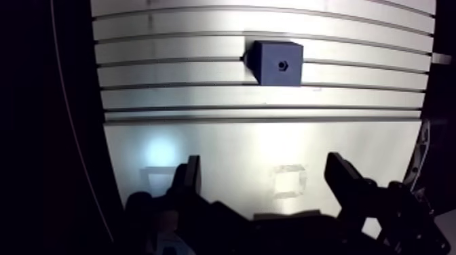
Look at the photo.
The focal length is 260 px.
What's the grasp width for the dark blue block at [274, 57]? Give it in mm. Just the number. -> 75
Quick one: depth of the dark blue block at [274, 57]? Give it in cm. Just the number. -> 42.1
